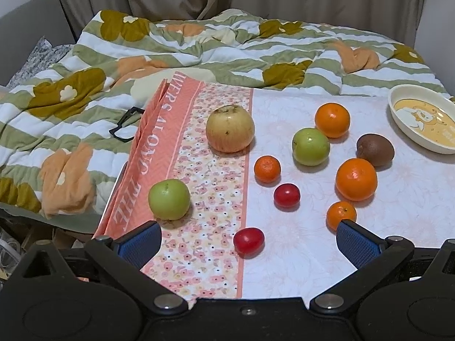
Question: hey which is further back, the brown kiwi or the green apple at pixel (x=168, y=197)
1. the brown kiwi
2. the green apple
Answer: 1

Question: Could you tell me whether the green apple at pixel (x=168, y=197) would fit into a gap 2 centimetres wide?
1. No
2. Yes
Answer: 1

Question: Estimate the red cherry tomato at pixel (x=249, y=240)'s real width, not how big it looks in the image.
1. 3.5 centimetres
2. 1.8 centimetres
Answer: 1

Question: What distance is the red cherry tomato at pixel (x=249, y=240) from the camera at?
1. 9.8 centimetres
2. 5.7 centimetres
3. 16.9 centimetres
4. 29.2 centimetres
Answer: 4

